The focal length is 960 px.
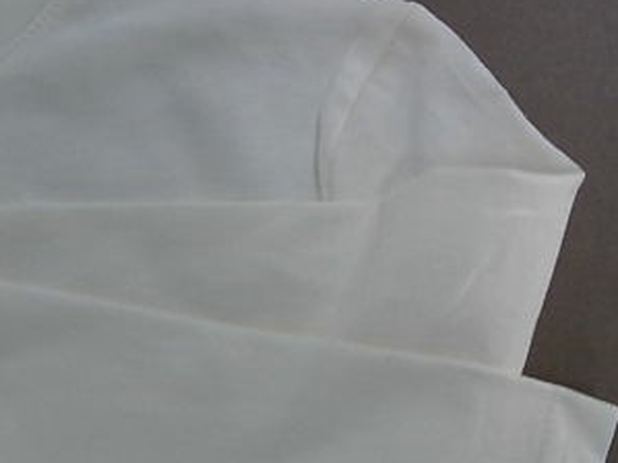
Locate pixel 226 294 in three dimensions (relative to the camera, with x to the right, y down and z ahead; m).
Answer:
(-0.024, 0.019, 0.285)

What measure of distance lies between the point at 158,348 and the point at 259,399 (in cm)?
3.3

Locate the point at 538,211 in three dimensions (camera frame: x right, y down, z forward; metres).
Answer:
(0.070, -0.006, 0.286)

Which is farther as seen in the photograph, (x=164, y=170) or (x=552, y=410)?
(x=164, y=170)

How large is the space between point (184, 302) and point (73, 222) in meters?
0.042

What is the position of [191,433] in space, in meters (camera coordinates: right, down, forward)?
(-0.033, 0.056, 0.272)

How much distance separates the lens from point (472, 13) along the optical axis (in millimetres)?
312

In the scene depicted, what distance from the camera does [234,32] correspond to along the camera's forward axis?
310 millimetres

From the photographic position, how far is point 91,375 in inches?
10.95

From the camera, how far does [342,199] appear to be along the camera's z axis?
0.293 metres

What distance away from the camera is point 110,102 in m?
0.305

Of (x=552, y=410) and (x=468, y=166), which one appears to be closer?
(x=552, y=410)

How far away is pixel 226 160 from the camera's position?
29.8 centimetres

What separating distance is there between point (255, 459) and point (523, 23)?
0.163 m

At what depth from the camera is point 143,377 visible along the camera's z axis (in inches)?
10.93

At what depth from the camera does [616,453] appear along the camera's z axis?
0.882 ft

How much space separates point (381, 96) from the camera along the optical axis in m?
0.303

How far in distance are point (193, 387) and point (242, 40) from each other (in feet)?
0.366

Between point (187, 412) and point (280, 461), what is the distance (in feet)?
0.098
